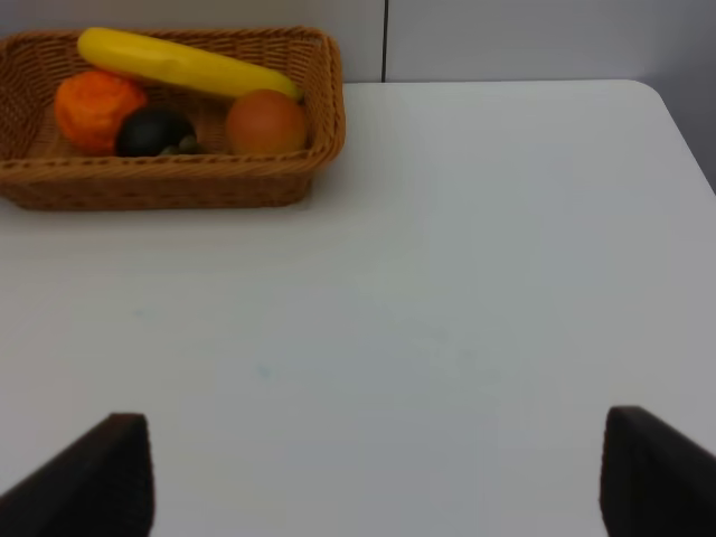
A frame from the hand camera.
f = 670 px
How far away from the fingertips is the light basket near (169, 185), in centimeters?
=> approx 41.7 centimeters
